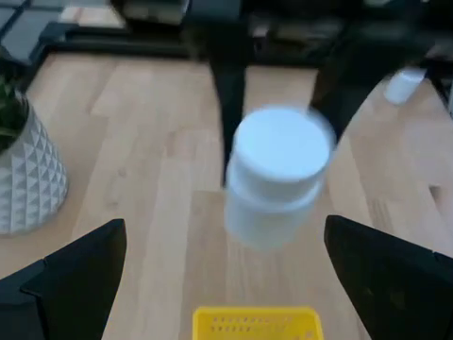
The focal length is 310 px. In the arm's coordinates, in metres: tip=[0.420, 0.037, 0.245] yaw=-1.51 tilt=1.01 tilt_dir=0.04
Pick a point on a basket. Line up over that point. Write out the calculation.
Basket: pixel (222, 322)
Where the gripper would land: below the picture
Error right in the picture ~ 0.022 m
Error up in the picture ~ 0.013 m
Picture right, in the arm's axes = (cos(yaw), sin(yaw)) = (cos(-1.51), sin(-1.51)) = (0.061, -0.998)
Picture up, in the arm's axes = (-sin(yaw), cos(yaw)) = (0.998, 0.061)
Move = error right * picture right + error up * picture up = 0.022 * (0.061, -0.998) + 0.013 * (0.998, 0.061) = (0.014, -0.021) m
Goal = tip + move = (0.420, 0.037) + (0.014, -0.021) = (0.434, 0.016) m
Length of the move = sqrt(0.014**2 + (-0.021)**2) = 0.025 m
Lined up to begin with (within 0.02 m)? 0.025 >= 0.02, so no
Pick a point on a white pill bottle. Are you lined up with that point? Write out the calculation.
White pill bottle: pixel (282, 150)
Where the gripper would land: below the picture
Error right in the picture ~ 0.020 m
Error up in the picture ~ 0.020 m
Picture right, in the arm's axes = (cos(yaw), sin(yaw)) = (cos(-1.51), sin(-1.51)) = (0.061, -0.998)
Picture up, in the arm's axes = (-sin(yaw), cos(yaw)) = (0.998, 0.061)
Move = error right * picture right + error up * picture up = 0.020 * (0.061, -0.998) + 0.020 * (0.998, 0.061) = (0.021, -0.019) m
Goal = tip + move = (0.420, 0.037) + (0.021, -0.019) = (0.441, 0.018) m
Length of the move = sqrt(0.021**2 + (-0.019)**2) = 0.028 m
Lined up (within 0.02 m)? 0.028 >= 0.02, so no
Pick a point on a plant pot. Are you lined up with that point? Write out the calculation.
Plant pot: pixel (3, 196)
Where the gripper would land: below the picture
Error right in the picture ~ -0.200 m
Error up in the picture ~ 0.116 m
Picture right, in the arm's axes = (cos(yaw), sin(yaw)) = (cos(-1.51), sin(-1.51)) = (0.061, -0.998)
Picture up, in the arm's axes = (-sin(yaw), cos(yaw)) = (0.998, 0.061)
Move = error right * picture right + error up * picture up = -0.200 * (0.061, -0.998) + 0.116 * (0.998, 0.061) = (0.104, 0.207) m
Goal = tip + move = (0.420, 0.037) + (0.104, 0.207) = (0.524, 0.244) m
Length of the move = sqrt(0.104**2 + 0.207**2) = 0.232 m
Lined up (within 0.02 m)? 0.232 >= 0.02, so no
